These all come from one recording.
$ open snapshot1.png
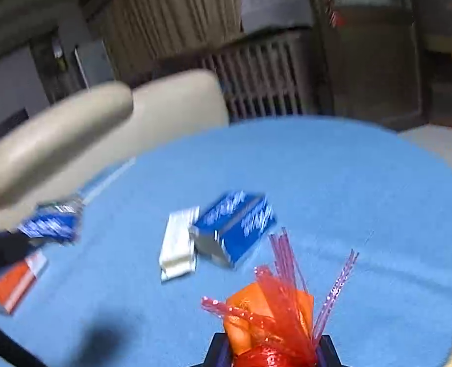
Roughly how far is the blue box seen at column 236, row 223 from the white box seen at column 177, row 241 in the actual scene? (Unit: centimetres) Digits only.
8
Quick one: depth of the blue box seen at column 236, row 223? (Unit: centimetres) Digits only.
33
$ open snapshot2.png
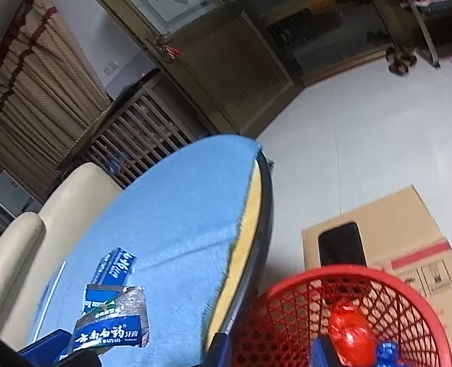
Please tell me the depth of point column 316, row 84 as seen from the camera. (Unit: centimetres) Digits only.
236
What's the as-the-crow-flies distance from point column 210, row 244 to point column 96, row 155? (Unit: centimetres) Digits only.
239
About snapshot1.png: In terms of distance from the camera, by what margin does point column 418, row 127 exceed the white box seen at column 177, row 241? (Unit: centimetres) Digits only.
162
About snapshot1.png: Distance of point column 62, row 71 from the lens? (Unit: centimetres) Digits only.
349
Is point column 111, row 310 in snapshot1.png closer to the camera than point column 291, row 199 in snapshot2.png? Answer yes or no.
Yes
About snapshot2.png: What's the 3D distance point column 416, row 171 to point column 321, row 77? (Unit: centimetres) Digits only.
157
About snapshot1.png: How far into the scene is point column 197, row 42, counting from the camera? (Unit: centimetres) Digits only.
297
